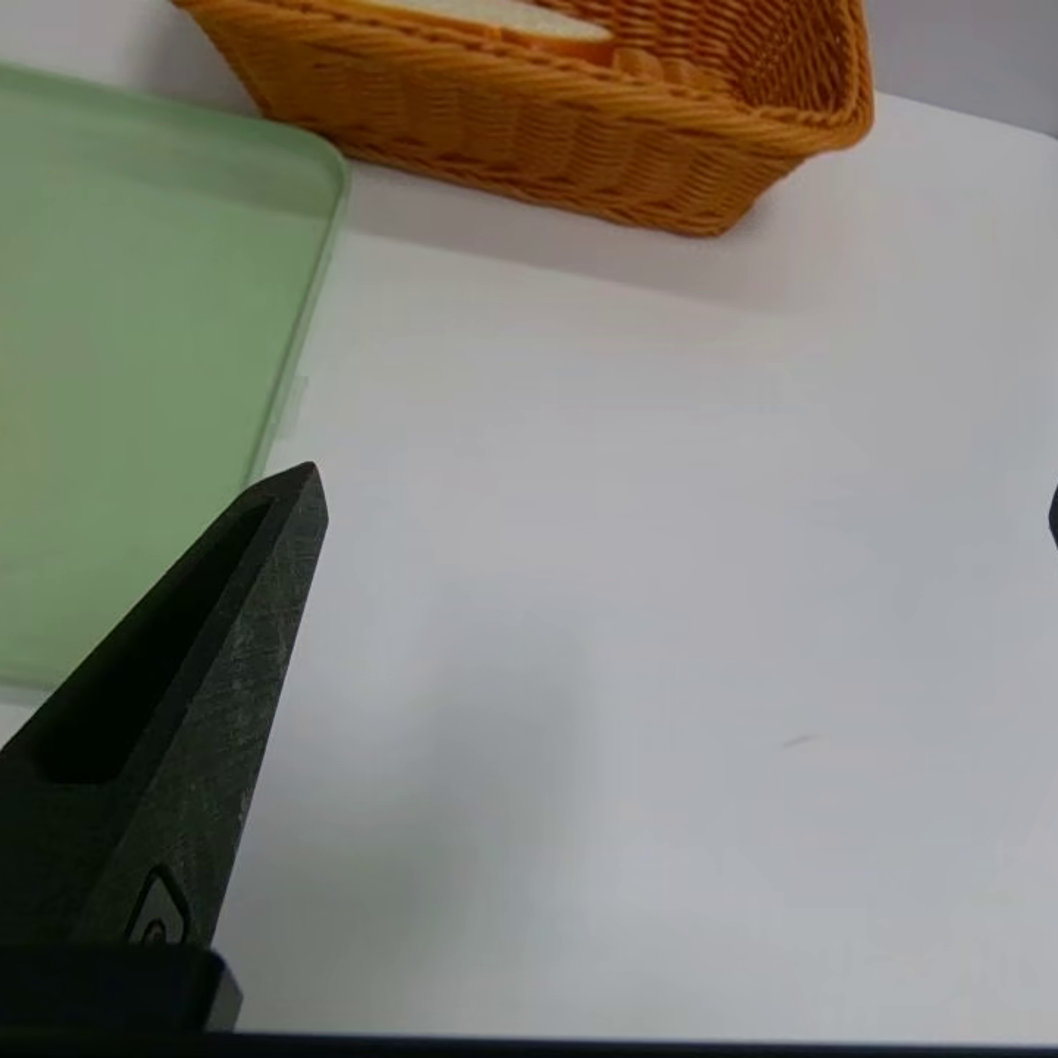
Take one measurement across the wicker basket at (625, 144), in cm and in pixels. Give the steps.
Physical size: about 25.4 cm
Opposite edges: (272, 117), (870, 117)
Apparent size = 870 - 272 = 598 px
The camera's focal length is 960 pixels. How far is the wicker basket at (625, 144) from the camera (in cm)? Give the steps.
Distance = focal length * physical size / apparent size = 960 * 25.4 / 598 = 40.8 cm
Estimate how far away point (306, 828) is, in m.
0.279
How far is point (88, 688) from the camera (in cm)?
8.1
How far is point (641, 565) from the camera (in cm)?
35.1
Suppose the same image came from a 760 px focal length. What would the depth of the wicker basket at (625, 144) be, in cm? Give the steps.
Distance = focal length * physical size / apparent size = 760 * 25.4 / 598 = 32.3 cm
